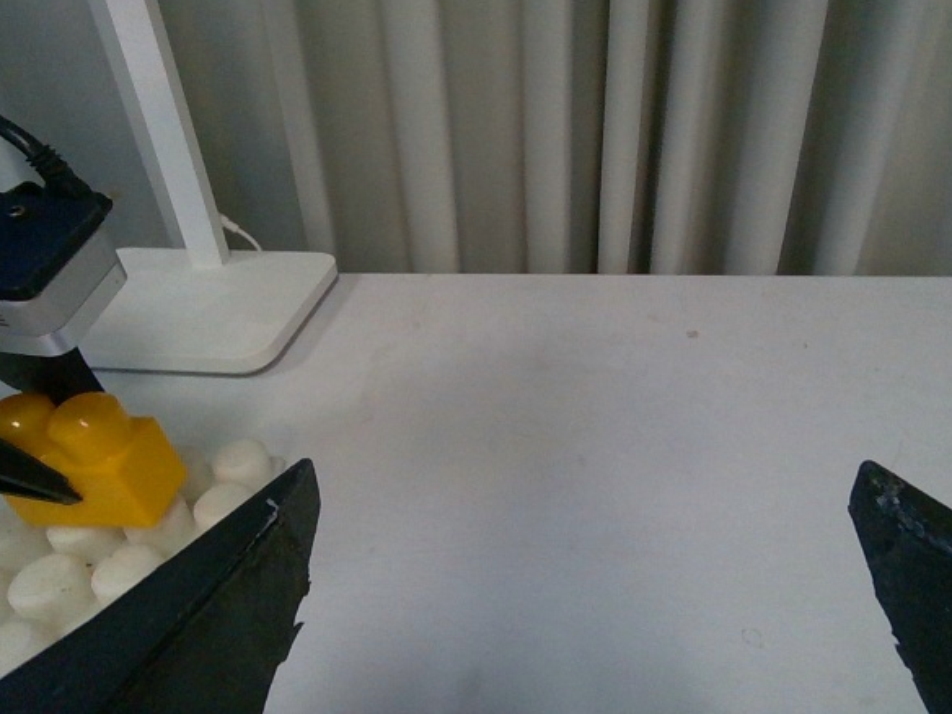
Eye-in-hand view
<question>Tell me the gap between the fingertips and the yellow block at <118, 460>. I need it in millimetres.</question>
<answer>236 mm</answer>
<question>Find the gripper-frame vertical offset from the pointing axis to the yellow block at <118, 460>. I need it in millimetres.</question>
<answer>down 107 mm</answer>
